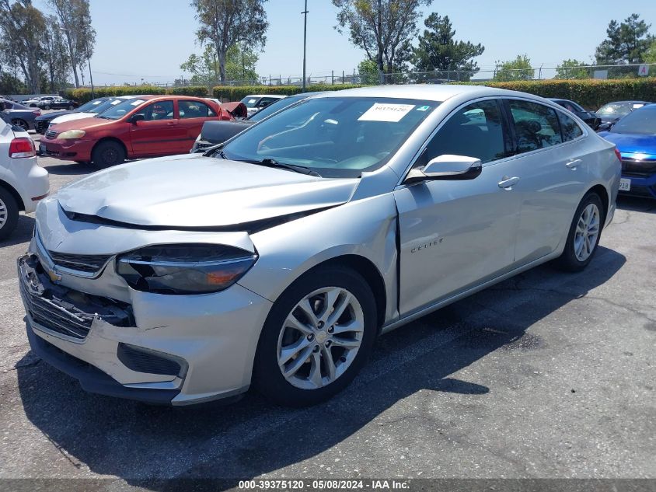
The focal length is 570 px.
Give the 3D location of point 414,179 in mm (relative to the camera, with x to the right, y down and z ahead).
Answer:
(500, -386, 3287)

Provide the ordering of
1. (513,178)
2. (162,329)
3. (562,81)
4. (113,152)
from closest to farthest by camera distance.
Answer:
(162,329) < (513,178) < (113,152) < (562,81)

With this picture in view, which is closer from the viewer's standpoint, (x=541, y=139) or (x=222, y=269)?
(x=222, y=269)

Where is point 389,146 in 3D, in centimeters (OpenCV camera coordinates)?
(37, -60, 344)

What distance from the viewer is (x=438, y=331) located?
4028mm

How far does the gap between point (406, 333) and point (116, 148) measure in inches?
388

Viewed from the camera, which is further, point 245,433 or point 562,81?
point 562,81

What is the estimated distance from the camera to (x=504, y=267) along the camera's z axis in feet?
13.5

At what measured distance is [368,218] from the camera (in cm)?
304

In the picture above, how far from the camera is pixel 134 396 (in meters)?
2.52

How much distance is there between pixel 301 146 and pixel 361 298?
4.11ft

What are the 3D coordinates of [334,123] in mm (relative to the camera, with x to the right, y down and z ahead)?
(45, -830, 3846)

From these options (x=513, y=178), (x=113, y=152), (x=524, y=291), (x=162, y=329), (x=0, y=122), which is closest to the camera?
(x=162, y=329)

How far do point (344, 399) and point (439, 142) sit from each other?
166 cm

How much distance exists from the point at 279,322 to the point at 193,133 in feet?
35.8

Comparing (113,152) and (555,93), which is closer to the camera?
(113,152)

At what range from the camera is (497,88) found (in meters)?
4.50

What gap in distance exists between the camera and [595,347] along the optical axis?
3.78 m

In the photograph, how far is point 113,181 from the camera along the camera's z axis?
3.28 metres

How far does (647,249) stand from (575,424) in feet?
12.8

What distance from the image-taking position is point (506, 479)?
8.16 ft

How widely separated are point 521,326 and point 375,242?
166 centimetres

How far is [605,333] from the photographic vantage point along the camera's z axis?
4013 mm
